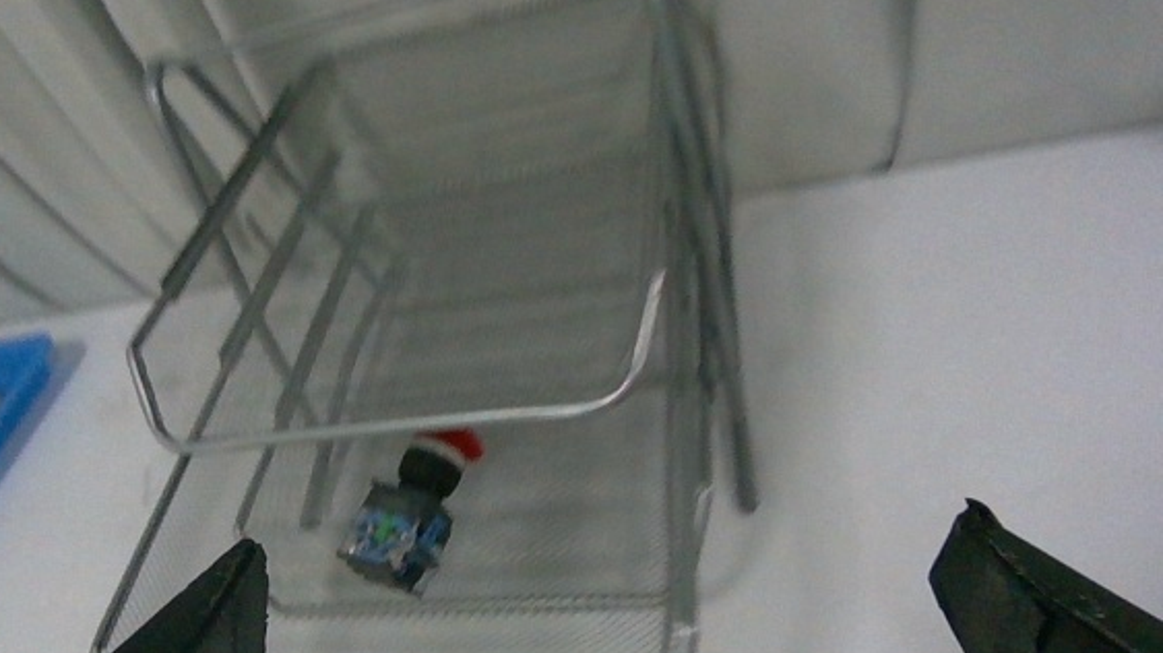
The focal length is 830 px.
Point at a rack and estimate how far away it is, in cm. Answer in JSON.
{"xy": [457, 182], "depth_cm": 60.2}
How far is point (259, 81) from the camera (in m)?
0.551
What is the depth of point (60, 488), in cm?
65.3
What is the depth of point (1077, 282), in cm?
49.4
